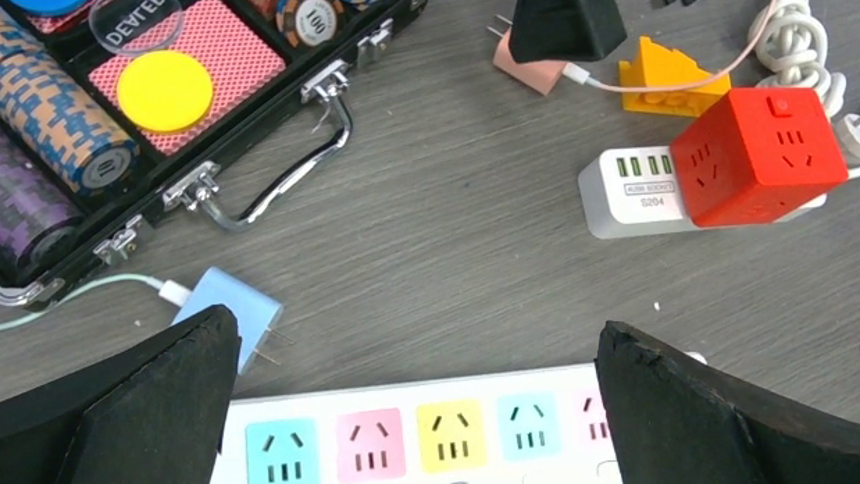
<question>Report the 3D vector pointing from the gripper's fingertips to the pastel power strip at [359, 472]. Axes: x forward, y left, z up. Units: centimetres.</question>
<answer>(14.3, 3.2, -8.6)</answer>
